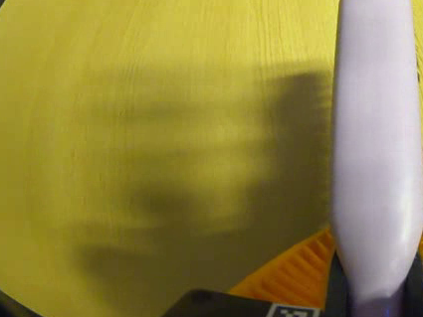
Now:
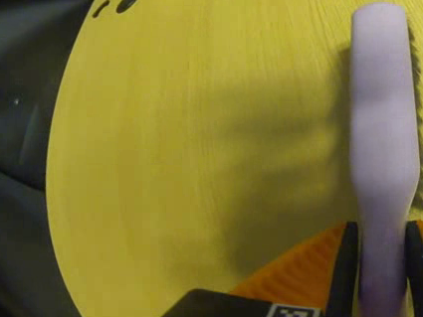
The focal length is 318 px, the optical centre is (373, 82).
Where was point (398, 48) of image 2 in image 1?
moved
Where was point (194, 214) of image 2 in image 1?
[102, 125]
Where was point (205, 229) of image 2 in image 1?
[108, 139]
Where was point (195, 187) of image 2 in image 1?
[111, 102]
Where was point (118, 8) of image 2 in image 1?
out of view
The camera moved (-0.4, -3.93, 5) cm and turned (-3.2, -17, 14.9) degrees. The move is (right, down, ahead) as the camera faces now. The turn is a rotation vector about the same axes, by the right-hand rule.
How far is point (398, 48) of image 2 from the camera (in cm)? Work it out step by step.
In image 1: it moved, so can't triangulate
Depth by eye ≈ 16.9 cm
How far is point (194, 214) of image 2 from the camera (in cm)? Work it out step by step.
In image 1: (102, 125)
Lens distortion: too large to triangulate
Depth by eye ≈ 19.6 cm
